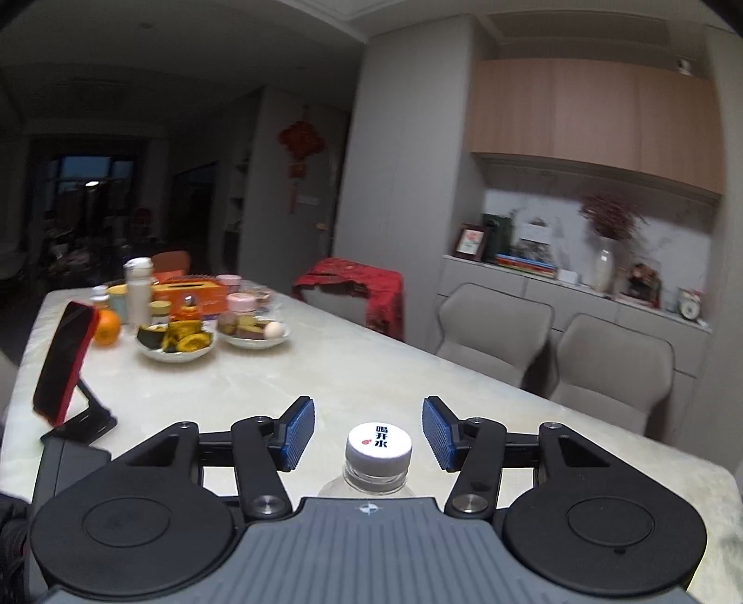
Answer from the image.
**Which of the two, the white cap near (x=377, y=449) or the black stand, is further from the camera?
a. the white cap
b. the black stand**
b.

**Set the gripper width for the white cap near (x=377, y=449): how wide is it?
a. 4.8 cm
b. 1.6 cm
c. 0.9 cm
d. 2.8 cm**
d.

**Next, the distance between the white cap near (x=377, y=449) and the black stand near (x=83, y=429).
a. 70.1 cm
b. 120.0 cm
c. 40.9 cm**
c.

